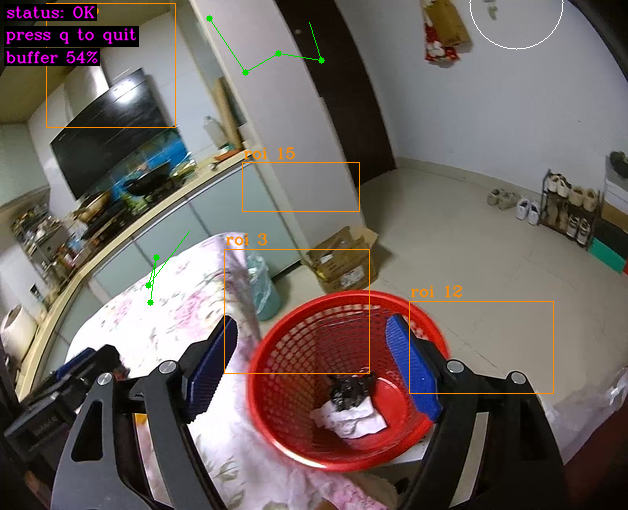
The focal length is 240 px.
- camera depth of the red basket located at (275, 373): 261 mm
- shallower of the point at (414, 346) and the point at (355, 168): the point at (414, 346)
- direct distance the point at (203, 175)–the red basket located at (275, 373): 1048 mm
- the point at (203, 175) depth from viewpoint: 1028 mm
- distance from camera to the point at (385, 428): 277 mm
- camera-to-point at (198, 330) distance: 304 mm
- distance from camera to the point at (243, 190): 1150 mm
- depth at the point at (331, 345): 319 mm
